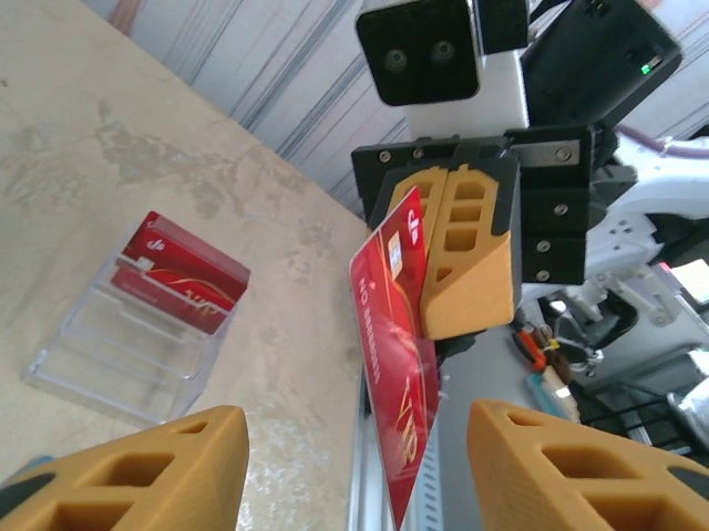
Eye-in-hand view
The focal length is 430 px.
**Question:** Compute the left/right, up/down and forward/back components of the move to the red card @ (388,270), in the hand frame. In cm, please. Positive means right and up and forward.
**Answer:** [0.8, 2.3, 2.6]

